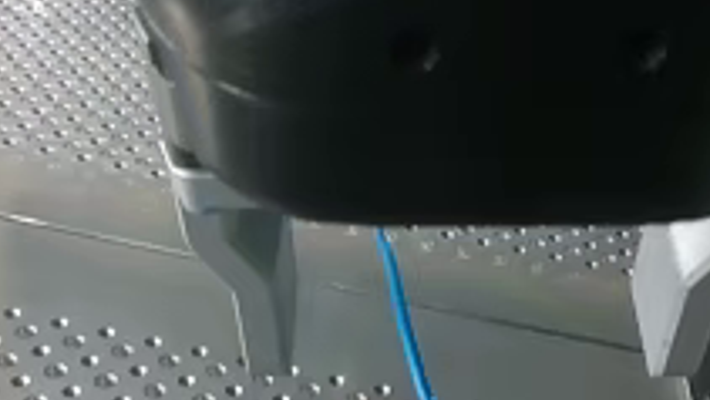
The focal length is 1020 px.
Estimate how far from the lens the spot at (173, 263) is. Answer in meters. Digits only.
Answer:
0.49
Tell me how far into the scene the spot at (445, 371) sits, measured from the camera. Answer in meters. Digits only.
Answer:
0.45
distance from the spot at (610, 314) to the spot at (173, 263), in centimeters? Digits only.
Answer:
22
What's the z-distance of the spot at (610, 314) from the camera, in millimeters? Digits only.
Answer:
507
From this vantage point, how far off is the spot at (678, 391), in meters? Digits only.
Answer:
0.46
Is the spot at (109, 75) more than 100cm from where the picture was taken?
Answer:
No
